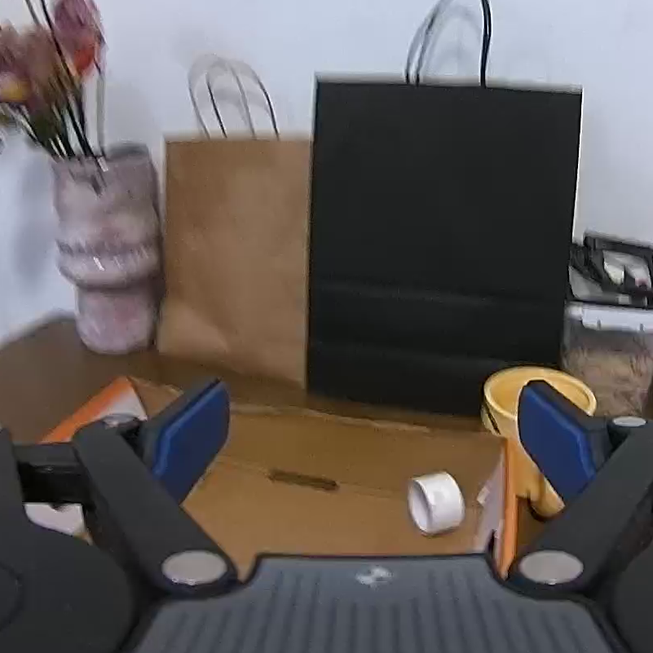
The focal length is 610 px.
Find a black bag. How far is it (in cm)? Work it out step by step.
Location: (439, 190)
Edges: (311, 186), (573, 202)
Span in the image = √((573 - 311)² + (202 - 186)²) = 262 px
Physical span ≈ 24.9 cm
Depth = focal length · physical span / span in the image = 610 · 24.9 / 262 = 58.0 cm
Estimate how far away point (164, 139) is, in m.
0.729
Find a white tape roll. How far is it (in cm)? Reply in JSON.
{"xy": [435, 495], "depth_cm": 41.1}
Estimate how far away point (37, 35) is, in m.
0.522
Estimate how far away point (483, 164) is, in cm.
54.1
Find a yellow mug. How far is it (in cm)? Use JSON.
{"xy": [503, 389], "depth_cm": 50.6}
